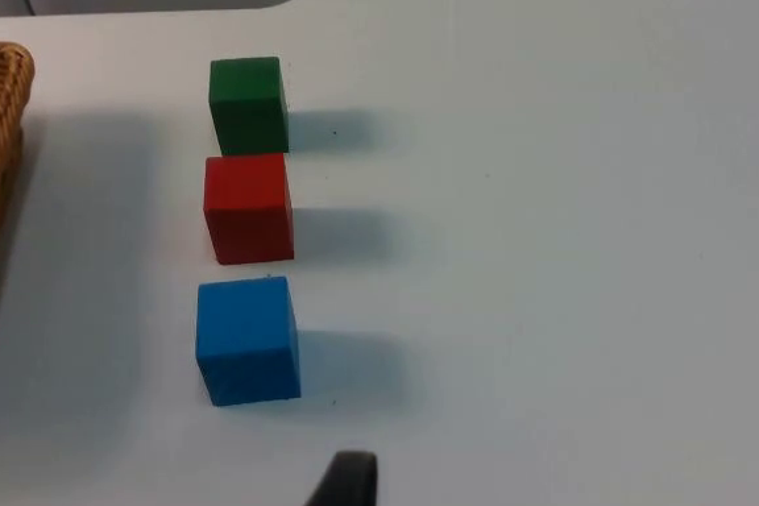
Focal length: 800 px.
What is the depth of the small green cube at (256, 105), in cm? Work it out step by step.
Real size ≈ 5.0 cm
Opposite edges: (211, 108), (285, 104)
Size in pixels = √((285 - 211)² + (108 - 104)²) = 74 px
Depth = focal length · real size / size in pixels = 800 · 5.0 / 74 = 54.1 cm
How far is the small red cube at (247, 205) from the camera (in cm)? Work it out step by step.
Real size ≈ 6.7 cm
Opposite edges: (244, 156), (251, 261)
Size in pixels = √((251 - 244)² + (261 - 156)²) = 105 px
Depth = focal length · real size / size in pixels = 800 · 6.7 / 105 = 51.0 cm
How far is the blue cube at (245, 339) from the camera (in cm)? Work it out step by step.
Real size ≈ 6.7 cm
Opposite edges: (240, 280), (252, 401)
Size in pixels = √((252 - 240)² + (401 - 280)²) = 122 px
Depth = focal length · real size / size in pixels = 800 · 6.7 / 122 = 43.9 cm
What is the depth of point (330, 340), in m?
0.48
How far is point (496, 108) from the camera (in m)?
0.63
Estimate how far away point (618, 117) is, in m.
0.62
